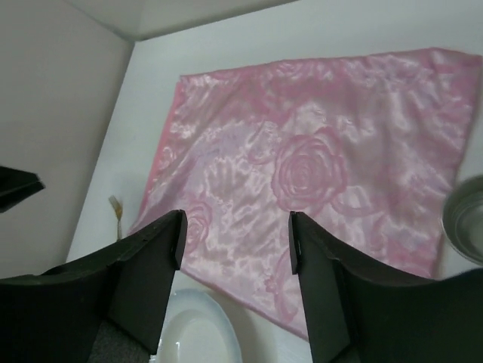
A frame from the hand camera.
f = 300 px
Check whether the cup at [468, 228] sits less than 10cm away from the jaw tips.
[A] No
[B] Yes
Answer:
A
